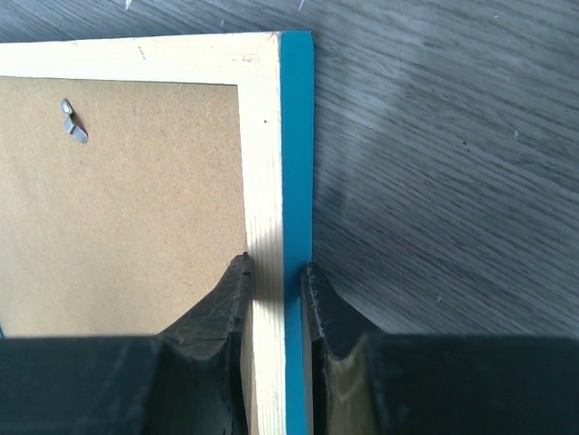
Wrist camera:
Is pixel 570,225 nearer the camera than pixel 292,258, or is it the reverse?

Pixel 570,225

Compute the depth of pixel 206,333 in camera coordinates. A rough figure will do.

Approximately 79 mm

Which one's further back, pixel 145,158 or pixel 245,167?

Pixel 145,158

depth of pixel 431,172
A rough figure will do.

Approximately 113 mm

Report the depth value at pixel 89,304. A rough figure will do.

Approximately 244 mm

